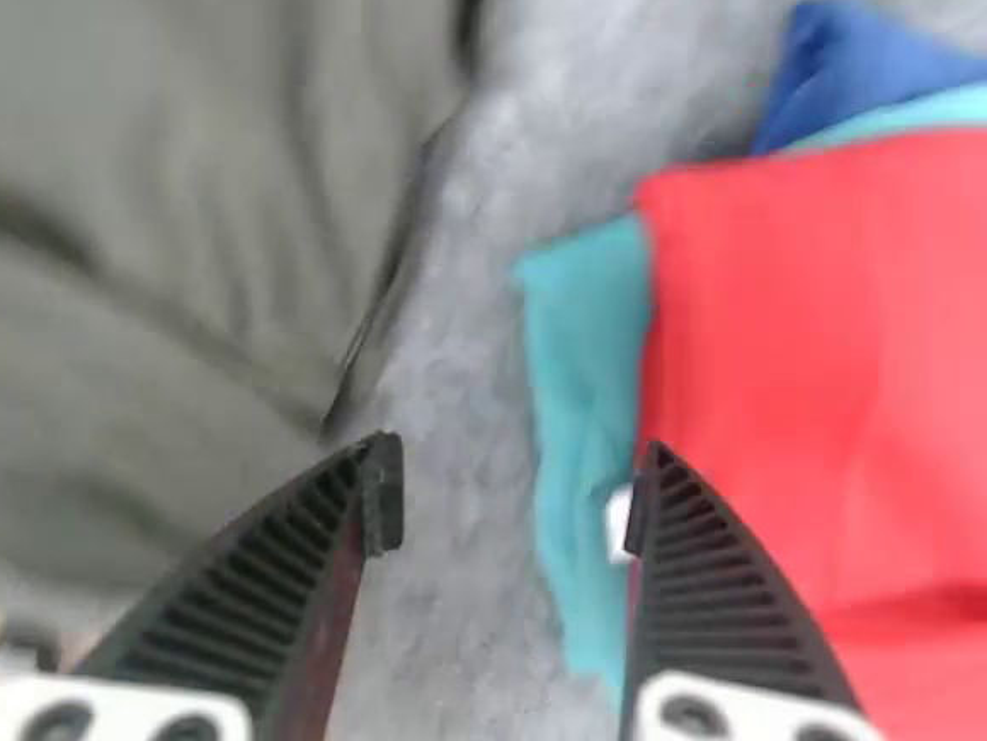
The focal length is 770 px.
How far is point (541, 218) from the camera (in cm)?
21.2
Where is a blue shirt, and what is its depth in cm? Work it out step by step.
Pixel: (853, 68)
Endpoints: (836, 0), (871, 112)
Size in pixels = sqrt((871 - 836)^2 + (112 - 0)^2) = 117 px
Actual size ≈ 2.8 cm
Depth = focal length * actual size / size in pixels = 770 * 2.8 / 117 = 18.4 cm
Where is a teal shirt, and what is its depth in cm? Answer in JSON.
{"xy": [581, 367], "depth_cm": 20.2}
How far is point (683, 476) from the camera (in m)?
0.117
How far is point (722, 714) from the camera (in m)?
0.071
